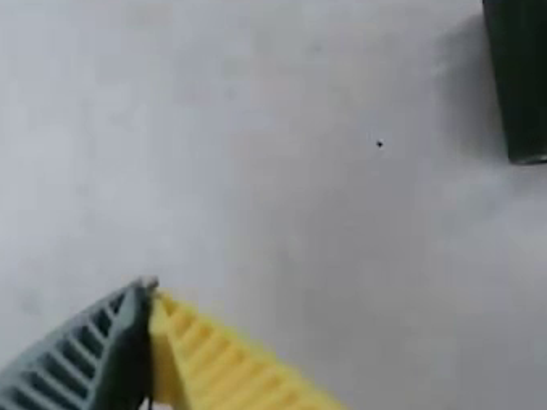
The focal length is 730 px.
**How far back from the lens is the white table seen at (5, 39)?**
Along the camera's viewing axis, the white table seen at (5, 39) is 6.0 inches out.

**please estimate depth for the spot at pixel (41, 2)**
The spot at pixel (41, 2) appears at a camera distance of 6.0 inches.

**Camera distance of the spot at pixel (276, 326)?**
From where the picture was taken, the spot at pixel (276, 326) is about 5.7 inches away.

